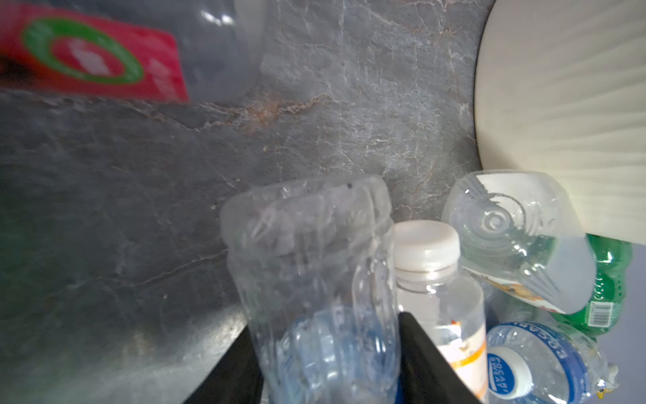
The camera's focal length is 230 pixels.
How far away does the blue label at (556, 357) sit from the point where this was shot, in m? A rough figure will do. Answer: The camera is 0.18 m from the blue label at (556, 357).
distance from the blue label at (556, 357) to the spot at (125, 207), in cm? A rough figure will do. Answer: I get 30 cm.
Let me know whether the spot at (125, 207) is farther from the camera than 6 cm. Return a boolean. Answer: true
